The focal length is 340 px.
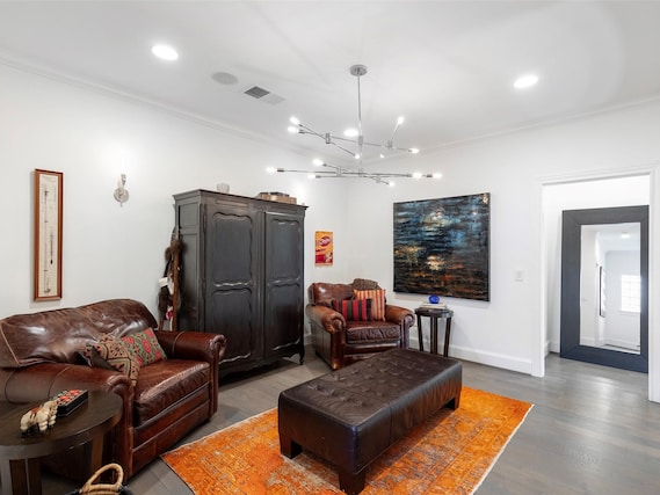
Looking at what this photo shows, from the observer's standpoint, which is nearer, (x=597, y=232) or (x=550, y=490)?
(x=550, y=490)

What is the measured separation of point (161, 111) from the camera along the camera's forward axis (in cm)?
354

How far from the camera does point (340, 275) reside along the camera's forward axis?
18.5ft

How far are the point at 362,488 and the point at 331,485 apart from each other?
19 centimetres

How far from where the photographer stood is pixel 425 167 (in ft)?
15.9

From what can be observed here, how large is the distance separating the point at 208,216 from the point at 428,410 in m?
2.57

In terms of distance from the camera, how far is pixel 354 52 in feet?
8.39

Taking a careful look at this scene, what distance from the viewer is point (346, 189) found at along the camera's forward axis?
226 inches

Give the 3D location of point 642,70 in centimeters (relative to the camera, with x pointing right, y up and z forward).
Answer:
(251, 143, 281)

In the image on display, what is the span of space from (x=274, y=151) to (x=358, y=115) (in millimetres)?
1512

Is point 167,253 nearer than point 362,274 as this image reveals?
Yes

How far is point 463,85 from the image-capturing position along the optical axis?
10.1 feet

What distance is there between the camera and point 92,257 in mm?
3062

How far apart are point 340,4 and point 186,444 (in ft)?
10.3

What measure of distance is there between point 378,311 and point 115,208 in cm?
312

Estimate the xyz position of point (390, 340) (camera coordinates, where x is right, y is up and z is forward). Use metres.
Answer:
(0.70, -1.08, 4.02)

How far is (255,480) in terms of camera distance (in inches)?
82.9

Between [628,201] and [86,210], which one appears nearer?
[86,210]

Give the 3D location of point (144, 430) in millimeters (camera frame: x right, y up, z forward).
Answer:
(-1174, -1157, 2149)

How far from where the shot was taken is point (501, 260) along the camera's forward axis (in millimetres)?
4206

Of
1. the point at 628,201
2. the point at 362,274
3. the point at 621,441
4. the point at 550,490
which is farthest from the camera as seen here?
the point at 362,274

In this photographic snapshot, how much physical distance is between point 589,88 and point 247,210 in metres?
3.44

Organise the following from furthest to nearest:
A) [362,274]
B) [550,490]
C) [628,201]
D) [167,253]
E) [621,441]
1. [362,274]
2. [628,201]
3. [167,253]
4. [621,441]
5. [550,490]
